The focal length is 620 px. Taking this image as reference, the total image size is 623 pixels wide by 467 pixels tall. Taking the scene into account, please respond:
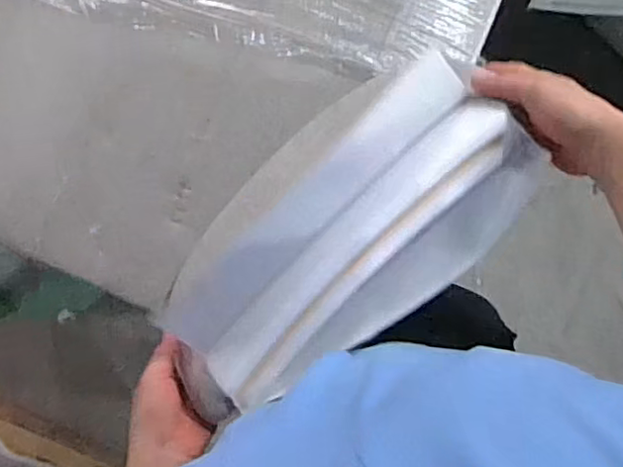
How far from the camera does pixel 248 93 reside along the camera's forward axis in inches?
29.88

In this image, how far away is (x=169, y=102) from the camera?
2.489 feet

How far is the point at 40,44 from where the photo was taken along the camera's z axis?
2.546ft

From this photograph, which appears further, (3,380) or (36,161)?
(3,380)

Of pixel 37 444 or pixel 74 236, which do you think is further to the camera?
pixel 37 444

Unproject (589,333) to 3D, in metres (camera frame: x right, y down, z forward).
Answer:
(0.610, 0.221, 1.397)

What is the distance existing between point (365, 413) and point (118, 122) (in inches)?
21.28

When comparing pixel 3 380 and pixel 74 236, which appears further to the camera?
pixel 3 380

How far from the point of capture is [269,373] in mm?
576

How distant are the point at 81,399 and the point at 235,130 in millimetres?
958

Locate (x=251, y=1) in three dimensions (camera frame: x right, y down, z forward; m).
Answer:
(-0.075, -0.289, 0.765)

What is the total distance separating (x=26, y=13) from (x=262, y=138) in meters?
0.353

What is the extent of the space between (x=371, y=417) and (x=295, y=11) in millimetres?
559

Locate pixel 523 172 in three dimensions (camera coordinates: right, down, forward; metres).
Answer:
(0.197, -0.057, 0.589)

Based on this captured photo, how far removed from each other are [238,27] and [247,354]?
16.31 inches

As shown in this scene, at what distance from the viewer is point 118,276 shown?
75.4 cm

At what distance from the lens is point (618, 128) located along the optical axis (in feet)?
1.726

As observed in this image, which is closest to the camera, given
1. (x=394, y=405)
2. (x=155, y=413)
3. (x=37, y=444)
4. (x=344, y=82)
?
(x=394, y=405)

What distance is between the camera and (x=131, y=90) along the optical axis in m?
0.761

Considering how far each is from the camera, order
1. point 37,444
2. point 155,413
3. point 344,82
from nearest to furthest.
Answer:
point 155,413 < point 344,82 < point 37,444

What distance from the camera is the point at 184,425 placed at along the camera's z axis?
1.940ft

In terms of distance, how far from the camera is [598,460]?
0.254 m

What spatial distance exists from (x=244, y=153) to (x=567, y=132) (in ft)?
1.214
